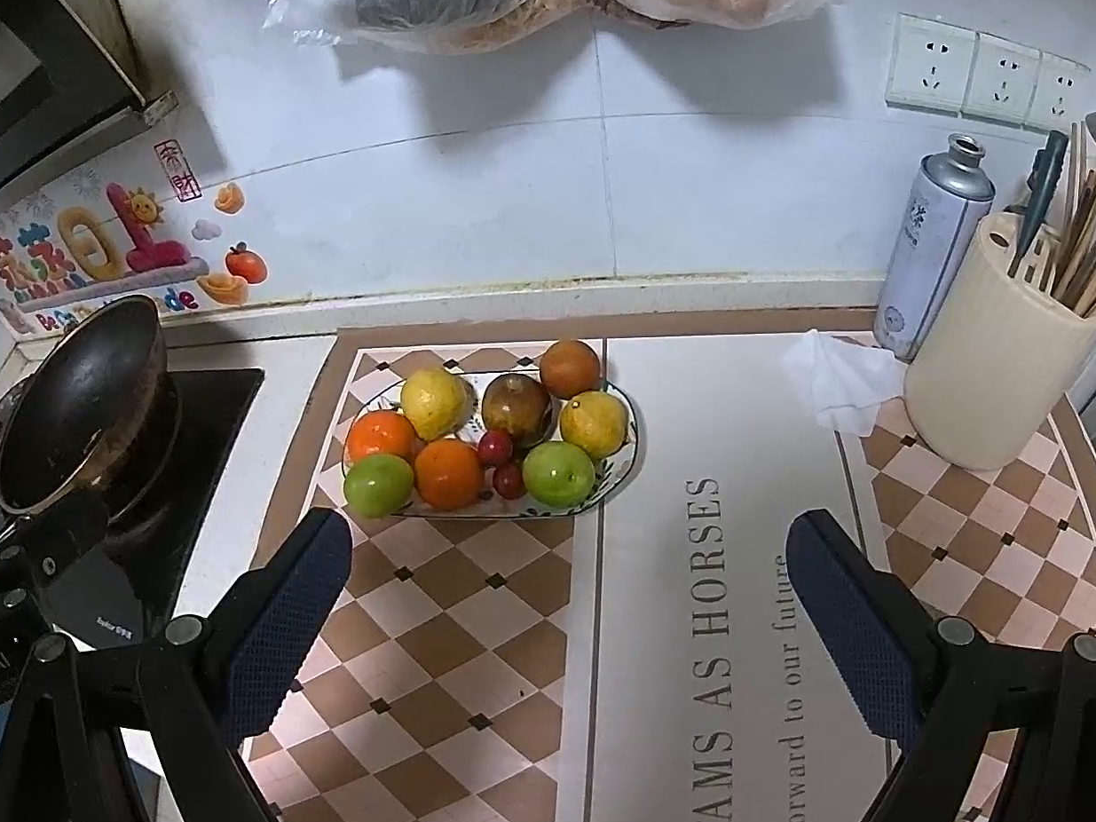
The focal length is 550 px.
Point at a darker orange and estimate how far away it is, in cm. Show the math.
Position in the image: (571, 367)
Endpoints: (540, 379), (598, 357)
Apparent size = sqrt((598 - 540)^2 + (379 - 357)^2) = 62 px
Actual size: about 5.4 cm
Depth = focal length * actual size / apparent size = 550 * 5.4 / 62 = 47.9 cm
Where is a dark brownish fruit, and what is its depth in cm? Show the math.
Position in the image: (517, 405)
Endpoints: (496, 431), (542, 384)
Apparent size = sqrt((542 - 496)^2 + (431 - 384)^2) = 66 px
Actual size: about 5.6 cm
Depth = focal length * actual size / apparent size = 550 * 5.6 / 66 = 46.7 cm
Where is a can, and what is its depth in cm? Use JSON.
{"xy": [930, 245], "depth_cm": 41.5}
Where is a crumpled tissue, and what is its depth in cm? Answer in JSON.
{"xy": [841, 383], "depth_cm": 48.9}
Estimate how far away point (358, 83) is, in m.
0.416
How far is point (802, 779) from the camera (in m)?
0.276
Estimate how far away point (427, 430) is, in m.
0.481
